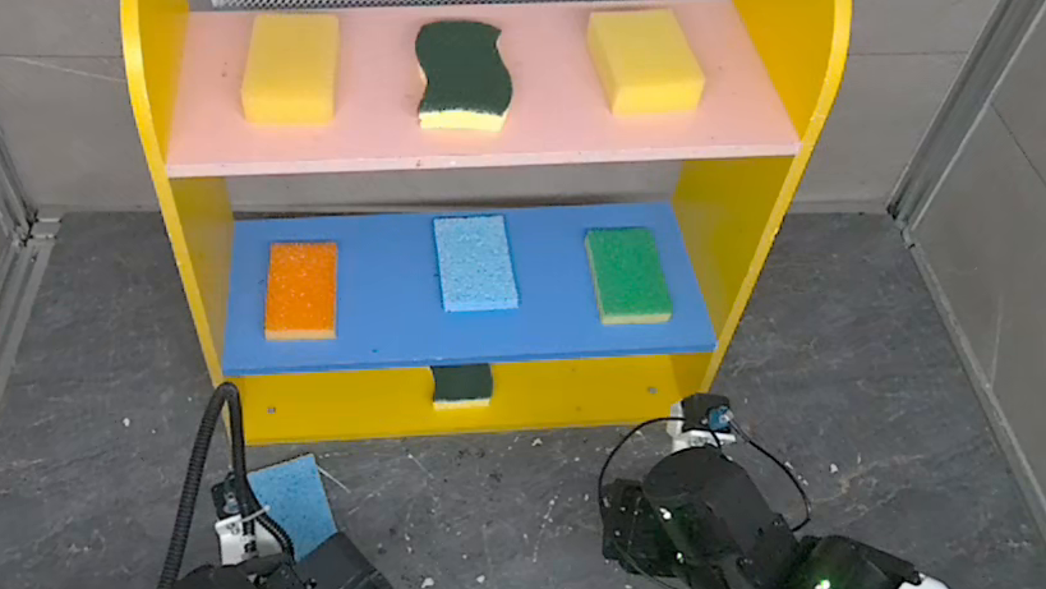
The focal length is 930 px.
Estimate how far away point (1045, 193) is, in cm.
101.6
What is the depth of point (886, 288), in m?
1.16
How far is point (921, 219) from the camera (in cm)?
125.7
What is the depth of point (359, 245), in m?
0.98
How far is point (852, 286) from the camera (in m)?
1.16
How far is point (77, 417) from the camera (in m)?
1.04
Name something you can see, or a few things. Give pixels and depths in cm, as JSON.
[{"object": "bright green sponge", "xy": [630, 283], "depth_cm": 94.4}, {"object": "orange sponge", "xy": [302, 279], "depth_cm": 94.7}, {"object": "yellow shelf with coloured boards", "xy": [468, 216], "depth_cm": 100.7}]
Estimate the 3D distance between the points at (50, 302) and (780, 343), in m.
0.88
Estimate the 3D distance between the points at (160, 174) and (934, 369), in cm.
89.3
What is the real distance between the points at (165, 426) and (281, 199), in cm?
36.1
